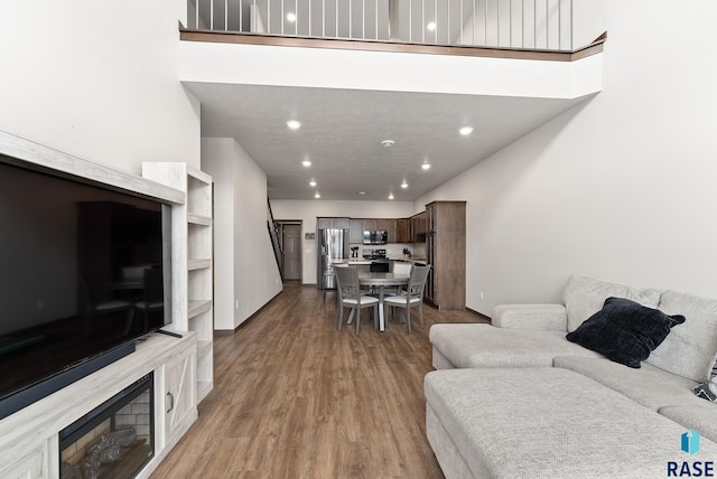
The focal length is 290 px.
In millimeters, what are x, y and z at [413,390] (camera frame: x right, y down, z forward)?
(457, 1242, 2400)

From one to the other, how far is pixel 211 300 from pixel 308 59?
2.21m

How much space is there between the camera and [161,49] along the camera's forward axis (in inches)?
88.6

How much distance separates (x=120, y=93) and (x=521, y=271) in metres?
4.29

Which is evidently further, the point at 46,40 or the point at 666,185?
the point at 666,185

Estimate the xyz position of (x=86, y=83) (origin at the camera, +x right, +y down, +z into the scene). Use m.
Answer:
(-1.46, -0.84, 1.57)

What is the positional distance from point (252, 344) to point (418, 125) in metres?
3.29

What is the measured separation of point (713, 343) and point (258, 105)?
12.3 feet

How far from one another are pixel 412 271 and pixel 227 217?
103 inches

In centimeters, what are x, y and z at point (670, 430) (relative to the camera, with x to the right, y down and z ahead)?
(114, 70, 107)

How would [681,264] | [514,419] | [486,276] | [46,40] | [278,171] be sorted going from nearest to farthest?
[514,419] → [46,40] → [681,264] → [486,276] → [278,171]

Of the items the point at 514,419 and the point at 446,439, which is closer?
the point at 514,419

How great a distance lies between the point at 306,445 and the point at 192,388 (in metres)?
0.84

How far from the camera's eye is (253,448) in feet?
5.67

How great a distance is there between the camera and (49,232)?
1.12 meters

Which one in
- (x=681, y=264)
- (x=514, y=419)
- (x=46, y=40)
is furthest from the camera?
(x=681, y=264)

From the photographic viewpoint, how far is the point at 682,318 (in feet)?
5.72

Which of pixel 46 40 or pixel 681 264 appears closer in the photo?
pixel 46 40

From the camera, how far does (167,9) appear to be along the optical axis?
236 centimetres

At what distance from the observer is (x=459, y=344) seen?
2186 millimetres

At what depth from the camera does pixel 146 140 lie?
6.74 feet

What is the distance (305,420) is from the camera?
2.00 meters

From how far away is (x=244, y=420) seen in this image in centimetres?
201
